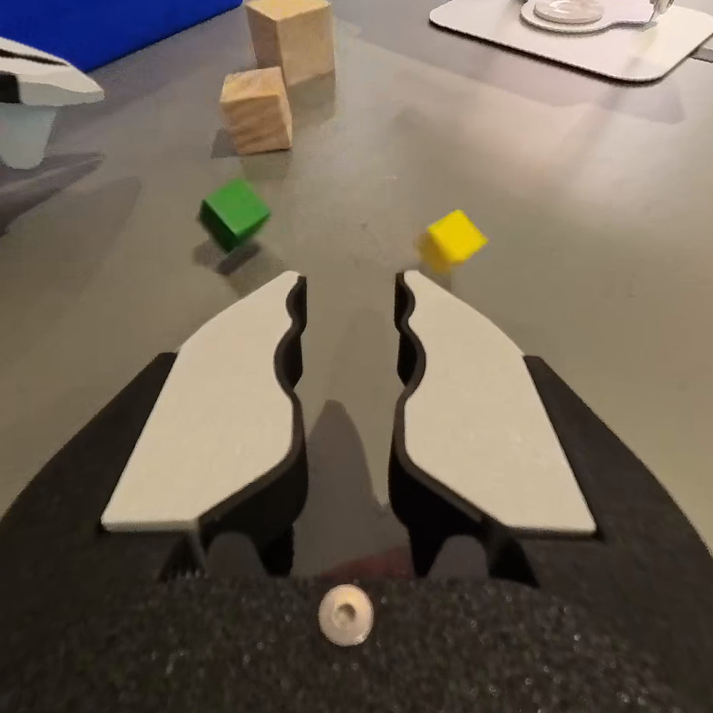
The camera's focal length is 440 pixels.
Depth check: is the spot at (x=222, y=150) in front of the worktop @ (x=623, y=239) from the camera's point of view?
A) No
B) Yes
A
Next: the spot at (x=649, y=87) or the spot at (x=356, y=656), which is closer to the camera?
A) the spot at (x=649, y=87)
B) the spot at (x=356, y=656)
B
Which is at less depth: the spot at (x=106, y=478) or the spot at (x=278, y=312)?
A) the spot at (x=278, y=312)
B) the spot at (x=106, y=478)
B
Along the viewing direction, how far away is the spot at (x=129, y=650)?
A) 5.0 cm
B) 10.3 cm
A
depth from camera for the spot at (x=251, y=57)
A) 18.6 cm
B) 38.4 cm
B
